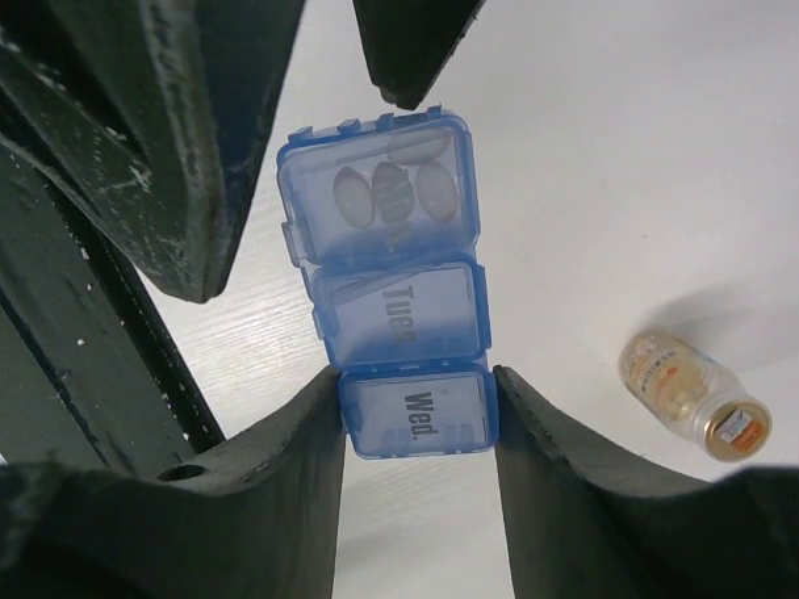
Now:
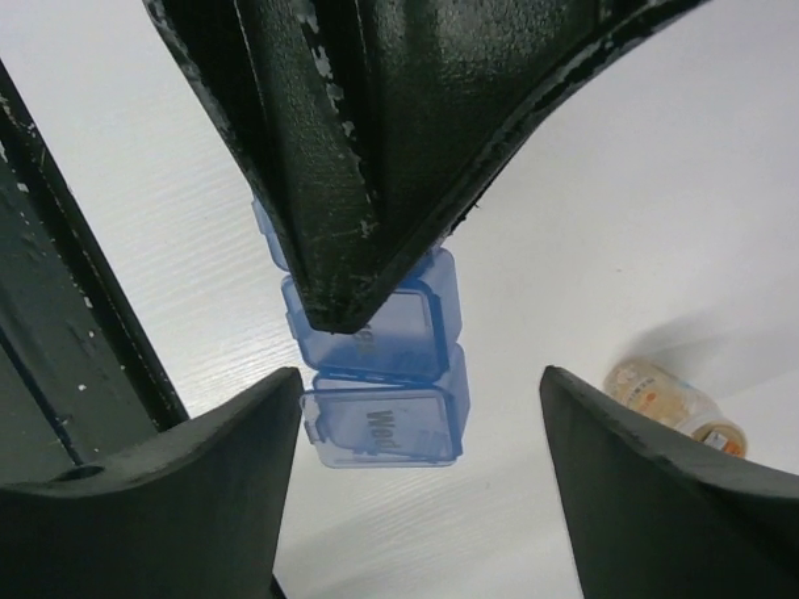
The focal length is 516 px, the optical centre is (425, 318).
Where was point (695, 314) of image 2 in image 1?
[721, 286]
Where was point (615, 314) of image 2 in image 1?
[637, 283]
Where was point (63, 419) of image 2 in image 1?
[62, 374]
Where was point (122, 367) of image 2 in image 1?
[122, 322]
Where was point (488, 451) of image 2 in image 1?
hidden
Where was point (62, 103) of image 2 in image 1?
hidden
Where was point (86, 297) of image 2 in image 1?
[82, 248]
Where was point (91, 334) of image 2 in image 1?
[88, 287]
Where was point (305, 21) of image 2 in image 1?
moved
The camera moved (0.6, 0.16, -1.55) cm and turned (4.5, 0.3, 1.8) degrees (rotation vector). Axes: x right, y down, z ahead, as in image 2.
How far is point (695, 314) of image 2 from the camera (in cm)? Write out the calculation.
Same point in image 1: (721, 286)
Lens distortion: small
Without the rotation = (721, 286) rotated by (-4.5, -0.3, -1.8) degrees = (716, 317)
Shift in x = 716 − 695 = 21 px
Pixels from centre = 716 − 425 = 291 px
Depth = (focal length × move right − pixels from centre × move ahead) ÷ shift = (516 × 0.6 − 291 × (-1.55)) ÷ 21 = (309.6 − (-451.05)) ÷ 21 = 760.65 ÷ 21 = 36.2 cm
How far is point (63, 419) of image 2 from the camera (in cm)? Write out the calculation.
Same point in image 1: (62, 374)
Lens distortion: small
Without the rotation = (62, 374) rotated by (-4.5, -0.3, -1.8) degrees = (56, 427)
Shift in y = 427 − 419 = 8 px, too small to triangulate
Depth by eye ≈ 34.3 cm
